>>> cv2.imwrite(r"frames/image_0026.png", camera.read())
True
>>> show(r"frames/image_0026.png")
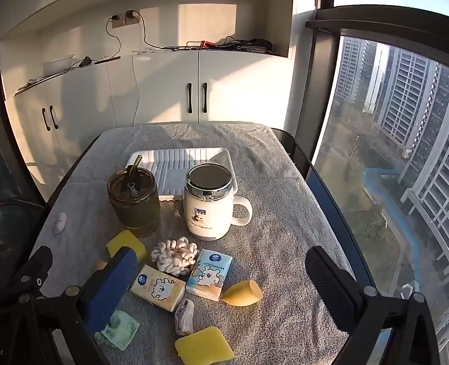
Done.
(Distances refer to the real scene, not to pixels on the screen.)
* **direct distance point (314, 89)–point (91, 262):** 92 cm.
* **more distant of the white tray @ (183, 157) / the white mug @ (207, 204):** The white tray.
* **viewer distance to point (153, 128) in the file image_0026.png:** 74 cm.
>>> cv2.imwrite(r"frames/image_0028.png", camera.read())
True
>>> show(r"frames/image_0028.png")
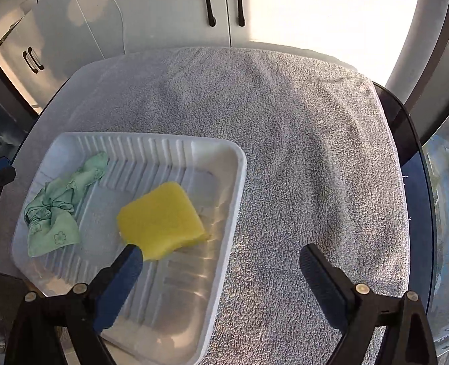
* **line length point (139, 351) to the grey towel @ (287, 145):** 26 cm.
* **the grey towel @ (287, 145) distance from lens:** 21 cm.
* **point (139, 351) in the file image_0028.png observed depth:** 13 cm.
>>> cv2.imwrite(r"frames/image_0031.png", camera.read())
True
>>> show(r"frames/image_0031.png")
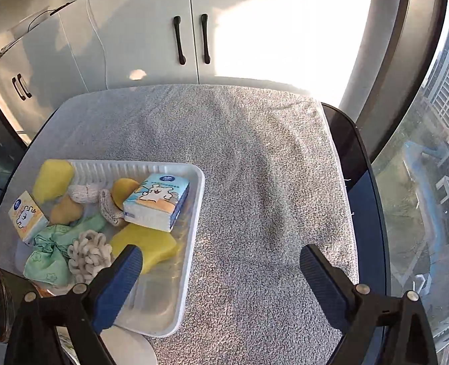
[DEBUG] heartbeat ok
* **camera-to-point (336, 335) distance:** 15 cm.
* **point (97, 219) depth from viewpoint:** 22 cm.
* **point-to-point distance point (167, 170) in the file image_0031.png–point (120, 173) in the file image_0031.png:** 7 cm.
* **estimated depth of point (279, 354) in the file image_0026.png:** 21 cm.
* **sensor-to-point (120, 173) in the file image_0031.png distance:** 26 cm.
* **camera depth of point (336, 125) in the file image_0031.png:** 35 cm.
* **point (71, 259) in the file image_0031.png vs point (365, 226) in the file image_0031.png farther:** Point (365, 226) in the file image_0031.png.
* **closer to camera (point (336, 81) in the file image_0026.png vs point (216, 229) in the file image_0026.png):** Point (216, 229) in the file image_0026.png.
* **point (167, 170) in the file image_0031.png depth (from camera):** 25 cm.
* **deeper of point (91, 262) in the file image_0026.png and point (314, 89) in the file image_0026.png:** Point (314, 89) in the file image_0026.png.
